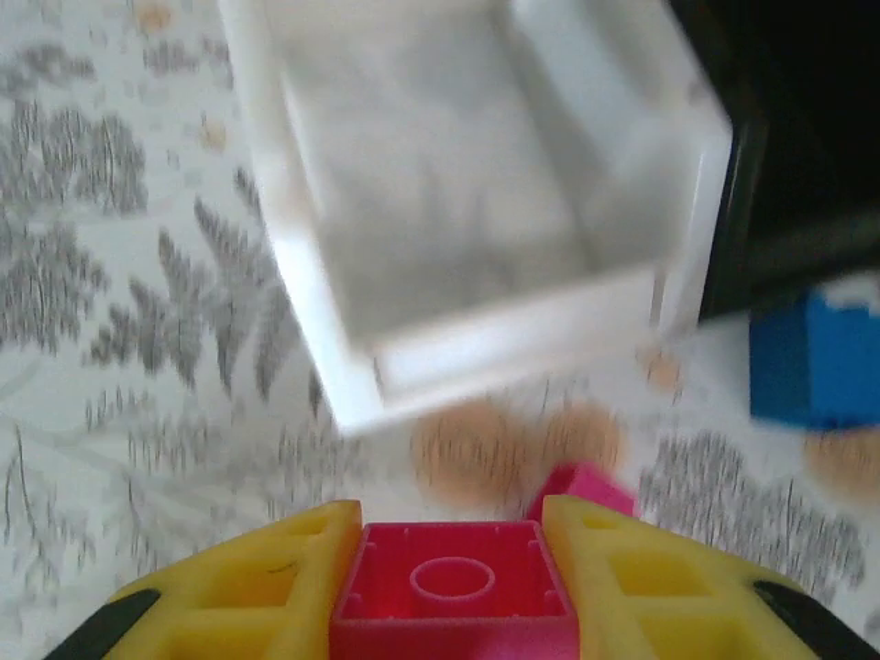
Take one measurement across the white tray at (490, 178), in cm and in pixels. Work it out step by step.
Physical size ≈ 12.1 cm
Opposite edges: (265, 221), (726, 121)
Size in the image = √((726 − 265)² + (221 − 121)²) = 472 px
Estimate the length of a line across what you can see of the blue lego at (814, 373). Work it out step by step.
Physical size ≈ 4.8 cm
Opposite edges: (814, 293), (814, 429)
Size in the image = 429 − 293 = 136 px
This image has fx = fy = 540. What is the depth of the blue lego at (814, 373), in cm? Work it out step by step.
Depth = focal length × physical size ÷ size in the image = 540 × 4.8 ÷ 136 = 19.1 cm
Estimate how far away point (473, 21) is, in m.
0.240
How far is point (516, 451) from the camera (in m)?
0.190
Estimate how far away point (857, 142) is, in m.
0.201
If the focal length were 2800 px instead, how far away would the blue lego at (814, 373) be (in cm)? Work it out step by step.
Depth = focal length × physical size ÷ size in the image = 2800 × 4.8 ÷ 136 = 98.8 cm
